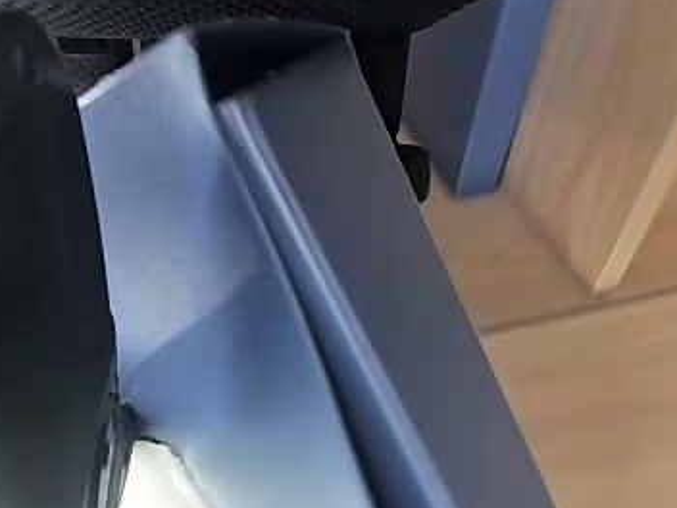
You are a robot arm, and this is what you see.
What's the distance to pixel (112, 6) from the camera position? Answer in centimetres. It's about 6.0 cm away.
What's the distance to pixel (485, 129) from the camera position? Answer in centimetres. It's about 46.8 cm away.
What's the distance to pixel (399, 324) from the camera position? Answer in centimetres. It's about 7.2 cm away.
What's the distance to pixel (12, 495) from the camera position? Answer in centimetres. It's about 5.9 cm away.
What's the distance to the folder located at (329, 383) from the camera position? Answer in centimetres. It's about 6.9 cm away.
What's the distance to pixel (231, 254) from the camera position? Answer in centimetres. It's about 7.2 cm away.
